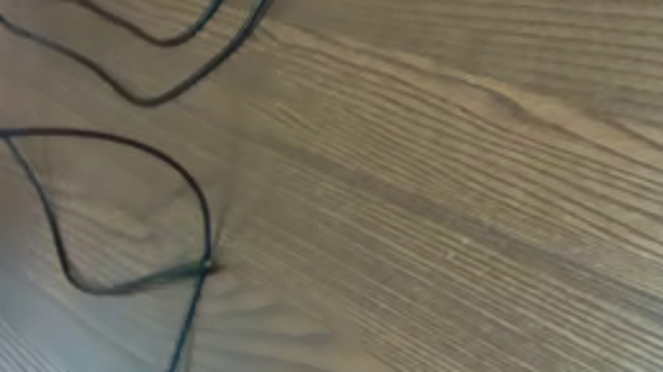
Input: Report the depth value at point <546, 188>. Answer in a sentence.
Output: From where the picture was taken, point <546, 188> is about 16.1 inches away.
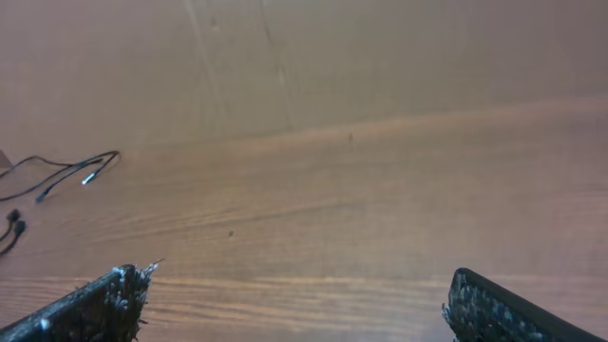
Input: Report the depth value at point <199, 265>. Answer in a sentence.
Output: From where the picture was taken, point <199, 265> is about 14.0 inches away.
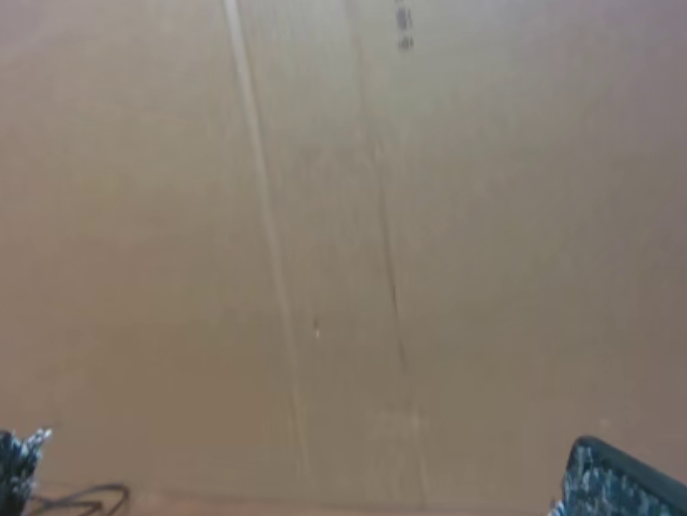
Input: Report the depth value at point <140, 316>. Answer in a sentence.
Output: From where the picture was taken, point <140, 316> is about 28.5 inches away.
